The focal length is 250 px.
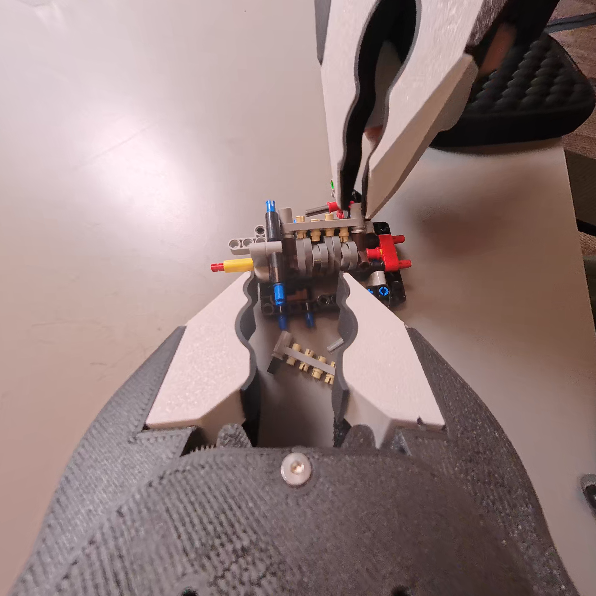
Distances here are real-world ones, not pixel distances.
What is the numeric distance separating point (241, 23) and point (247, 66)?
0.065 metres

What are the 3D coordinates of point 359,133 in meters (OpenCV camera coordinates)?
(0.031, -0.082, 0.124)

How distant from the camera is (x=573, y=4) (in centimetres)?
160.3

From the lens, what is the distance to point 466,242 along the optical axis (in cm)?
18.0

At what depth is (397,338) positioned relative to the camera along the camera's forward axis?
0.089 meters

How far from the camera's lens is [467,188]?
0.641 ft

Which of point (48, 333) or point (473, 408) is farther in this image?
point (48, 333)

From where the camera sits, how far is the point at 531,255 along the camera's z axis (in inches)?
7.04

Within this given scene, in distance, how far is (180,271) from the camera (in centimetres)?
16.1

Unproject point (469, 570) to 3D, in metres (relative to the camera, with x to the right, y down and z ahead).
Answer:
(0.027, 0.042, 0.039)

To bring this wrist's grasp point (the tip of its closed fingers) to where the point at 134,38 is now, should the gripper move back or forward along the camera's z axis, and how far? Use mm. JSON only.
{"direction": "forward", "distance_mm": 77}

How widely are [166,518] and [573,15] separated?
2.945 meters

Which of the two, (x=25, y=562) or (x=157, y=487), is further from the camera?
(x=25, y=562)

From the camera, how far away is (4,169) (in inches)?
6.97

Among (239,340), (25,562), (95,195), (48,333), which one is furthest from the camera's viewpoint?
(95,195)

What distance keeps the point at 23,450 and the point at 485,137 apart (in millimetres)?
366

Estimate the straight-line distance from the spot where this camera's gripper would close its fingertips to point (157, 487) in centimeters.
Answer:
12.0

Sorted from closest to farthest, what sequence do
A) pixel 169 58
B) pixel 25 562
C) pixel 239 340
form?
pixel 239 340, pixel 25 562, pixel 169 58

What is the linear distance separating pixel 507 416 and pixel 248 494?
0.165 meters

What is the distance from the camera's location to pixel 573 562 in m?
0.123

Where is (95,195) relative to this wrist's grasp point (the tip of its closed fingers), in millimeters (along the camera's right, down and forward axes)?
(-142, -58, 22)

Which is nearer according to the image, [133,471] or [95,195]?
[133,471]

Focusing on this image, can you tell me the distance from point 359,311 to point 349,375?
0.034 m

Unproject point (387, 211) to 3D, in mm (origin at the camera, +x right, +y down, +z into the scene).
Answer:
(66, -64, 185)

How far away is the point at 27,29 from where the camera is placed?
22.6 cm

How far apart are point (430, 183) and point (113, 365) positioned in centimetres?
24.9

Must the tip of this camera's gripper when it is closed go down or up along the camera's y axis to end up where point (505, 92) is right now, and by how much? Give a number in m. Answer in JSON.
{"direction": "up", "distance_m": 0.153}
